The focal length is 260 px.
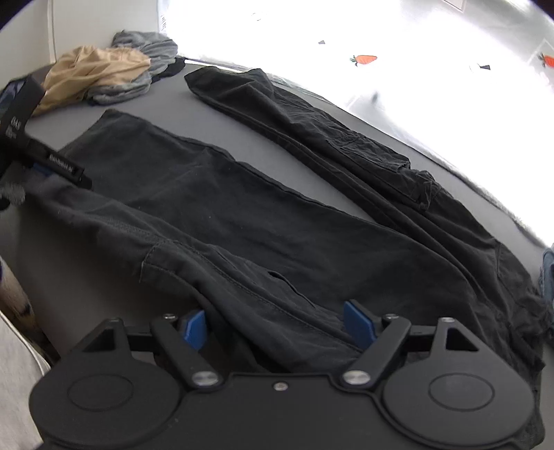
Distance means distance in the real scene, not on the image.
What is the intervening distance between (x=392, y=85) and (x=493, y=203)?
1.421 ft

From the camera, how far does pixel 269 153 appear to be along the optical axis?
432mm

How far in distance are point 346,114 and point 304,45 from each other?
22.4cm

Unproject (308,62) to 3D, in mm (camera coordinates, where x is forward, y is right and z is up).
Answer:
(552, 66, 468)

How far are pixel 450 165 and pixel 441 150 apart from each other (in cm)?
5.2

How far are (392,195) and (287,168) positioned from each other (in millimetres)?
183

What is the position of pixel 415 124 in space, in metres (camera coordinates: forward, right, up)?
(0.520, 0.325, 0.286)

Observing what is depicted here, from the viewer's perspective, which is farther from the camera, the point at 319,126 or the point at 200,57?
the point at 200,57

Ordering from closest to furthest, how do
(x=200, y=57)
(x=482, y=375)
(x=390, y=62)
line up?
(x=482, y=375), (x=390, y=62), (x=200, y=57)

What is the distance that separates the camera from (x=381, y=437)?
3.6 centimetres

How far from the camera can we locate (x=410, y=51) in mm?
398

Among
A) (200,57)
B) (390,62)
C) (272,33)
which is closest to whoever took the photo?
(390,62)

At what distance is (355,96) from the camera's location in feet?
1.828

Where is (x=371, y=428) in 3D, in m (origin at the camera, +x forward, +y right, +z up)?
(0.039, 0.018, -0.038)

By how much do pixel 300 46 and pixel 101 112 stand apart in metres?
0.523

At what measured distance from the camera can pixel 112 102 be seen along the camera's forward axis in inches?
17.61

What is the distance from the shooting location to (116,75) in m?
0.443

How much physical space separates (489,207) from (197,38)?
1059 millimetres

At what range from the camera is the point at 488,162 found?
1.543ft

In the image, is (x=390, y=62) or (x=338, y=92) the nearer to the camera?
(x=390, y=62)

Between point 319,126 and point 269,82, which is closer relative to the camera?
point 319,126

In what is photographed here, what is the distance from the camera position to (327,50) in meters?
0.501

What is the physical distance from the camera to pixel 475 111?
0.403 meters
